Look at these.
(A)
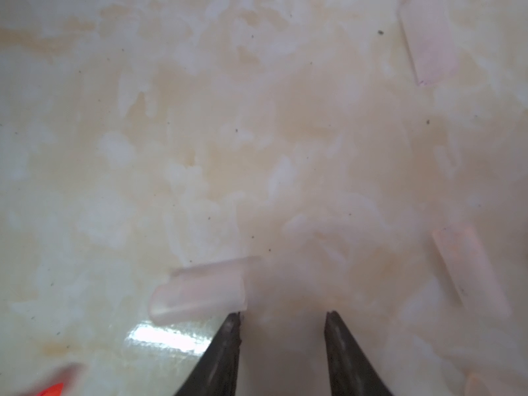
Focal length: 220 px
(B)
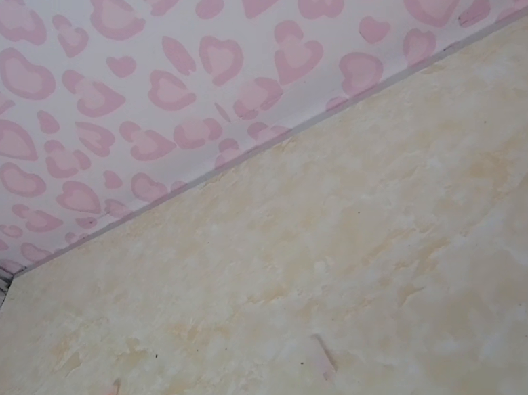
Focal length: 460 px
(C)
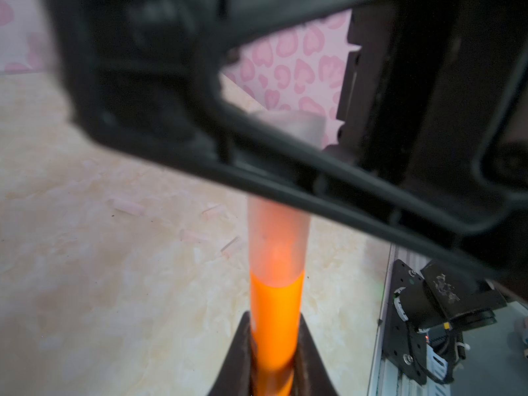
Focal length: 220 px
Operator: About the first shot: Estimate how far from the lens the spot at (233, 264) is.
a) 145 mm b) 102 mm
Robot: b
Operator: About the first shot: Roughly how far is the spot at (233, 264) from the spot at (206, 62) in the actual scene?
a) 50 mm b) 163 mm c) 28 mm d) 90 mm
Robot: d
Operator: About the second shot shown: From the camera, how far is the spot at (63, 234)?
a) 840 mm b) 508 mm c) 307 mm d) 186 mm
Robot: a
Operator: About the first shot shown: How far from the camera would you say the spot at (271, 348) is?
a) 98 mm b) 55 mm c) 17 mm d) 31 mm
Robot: a
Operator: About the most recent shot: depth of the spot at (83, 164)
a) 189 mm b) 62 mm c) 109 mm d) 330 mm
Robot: d
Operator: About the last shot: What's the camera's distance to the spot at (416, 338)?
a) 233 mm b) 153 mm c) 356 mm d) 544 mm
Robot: c
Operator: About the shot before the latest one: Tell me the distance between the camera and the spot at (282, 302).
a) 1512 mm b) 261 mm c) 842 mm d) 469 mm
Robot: d
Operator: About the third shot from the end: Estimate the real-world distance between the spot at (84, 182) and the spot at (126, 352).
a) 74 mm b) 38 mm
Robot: a
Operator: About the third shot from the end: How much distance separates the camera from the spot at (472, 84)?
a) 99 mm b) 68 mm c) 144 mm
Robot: a
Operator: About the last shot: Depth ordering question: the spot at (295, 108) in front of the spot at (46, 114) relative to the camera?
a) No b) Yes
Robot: a
